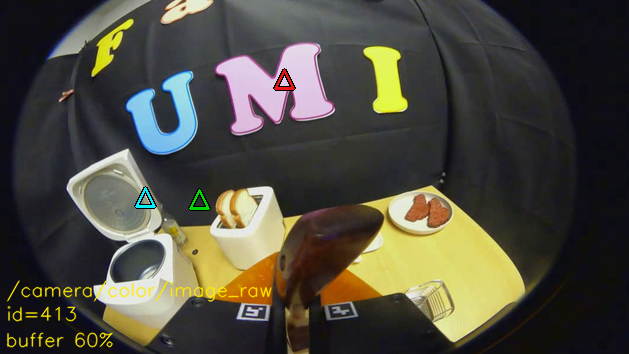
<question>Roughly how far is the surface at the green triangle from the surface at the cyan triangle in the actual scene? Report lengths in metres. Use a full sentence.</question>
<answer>Taking depth into account, the surface at the green triangle and the surface at the cyan triangle are 0.341 m apart.</answer>
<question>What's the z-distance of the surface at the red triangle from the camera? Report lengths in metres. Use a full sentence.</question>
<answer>By my estimate, the surface at the red triangle is 0.537 m from the camera.</answer>
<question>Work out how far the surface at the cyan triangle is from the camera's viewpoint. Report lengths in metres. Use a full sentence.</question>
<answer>The depth of the surface at the cyan triangle is 0.314 m.</answer>
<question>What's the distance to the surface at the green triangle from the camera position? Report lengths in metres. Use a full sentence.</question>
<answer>The surface at the green triangle sits 0.648 m from the camera.</answer>
